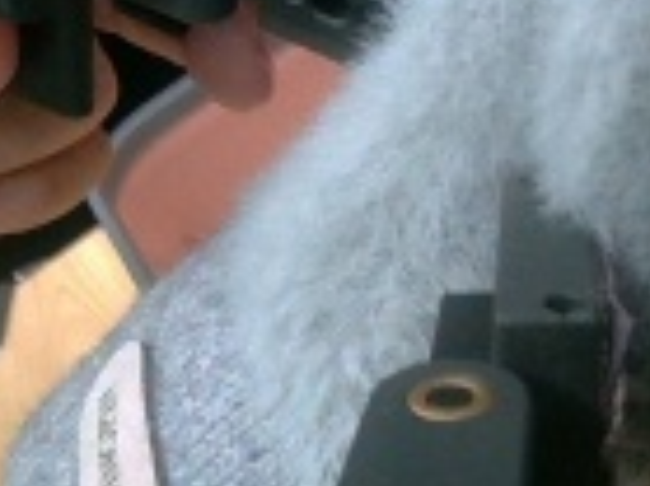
<question>The surface at (465, 315) and the surface at (357, 58): which of them is farther from the lens?</question>
<answer>The surface at (357, 58).</answer>
<question>Tell me which of the surface at (493, 119) and the surface at (325, 348) is more distant from the lens.</question>
<answer>The surface at (325, 348).</answer>
<question>By how much does the camera's distance to the surface at (474, 235) exceed its distance to the surface at (427, 436)?</question>
<answer>38 mm.</answer>
<question>The surface at (521, 348) is how far from the camera?</question>
<answer>77 mm.</answer>
